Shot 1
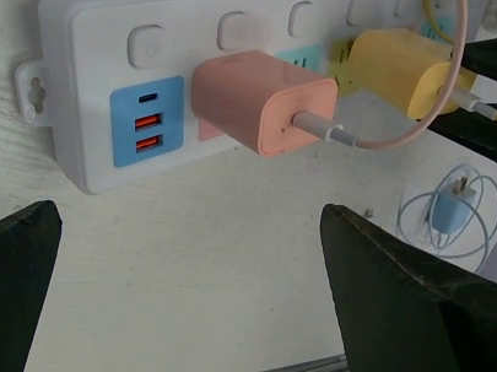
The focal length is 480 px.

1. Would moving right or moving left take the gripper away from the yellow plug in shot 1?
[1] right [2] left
[2] left
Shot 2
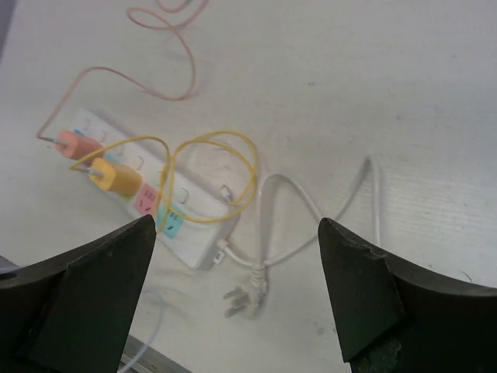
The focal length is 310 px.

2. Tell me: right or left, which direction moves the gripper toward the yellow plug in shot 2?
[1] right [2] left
[2] left
